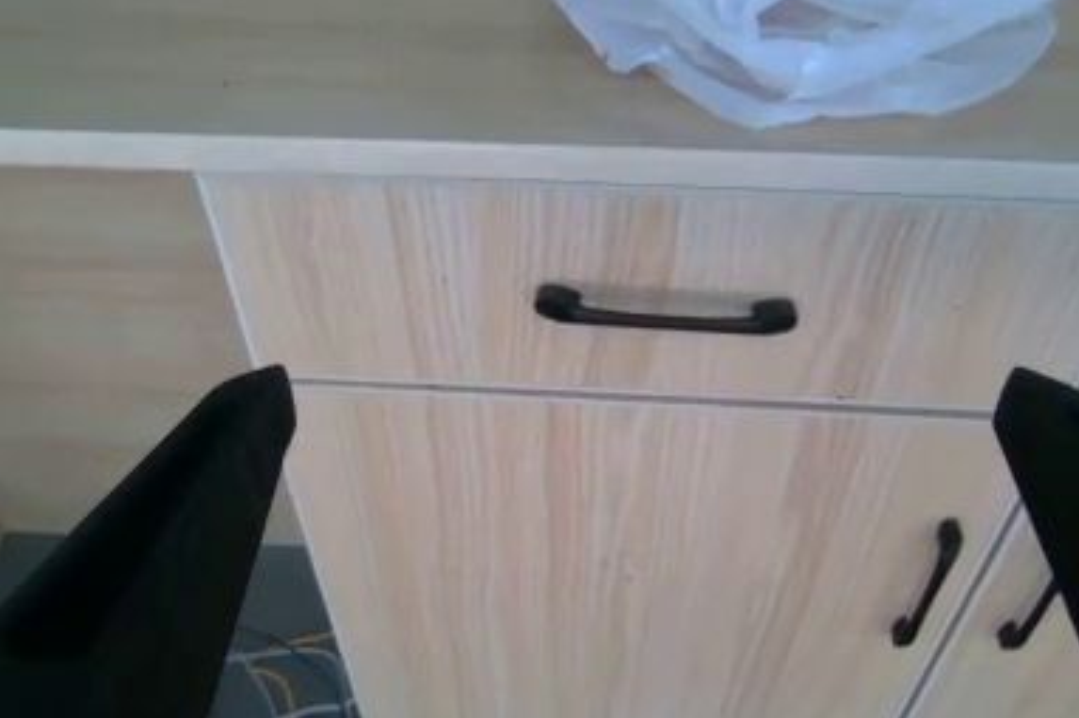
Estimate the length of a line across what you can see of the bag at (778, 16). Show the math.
Actual size ≈ 22.0 cm
Edges: (569, 16), (1052, 16)
Apparent size = 1052 - 569 = 483 px
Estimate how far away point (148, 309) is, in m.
1.104
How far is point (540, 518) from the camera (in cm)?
59.0
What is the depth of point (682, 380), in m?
0.503
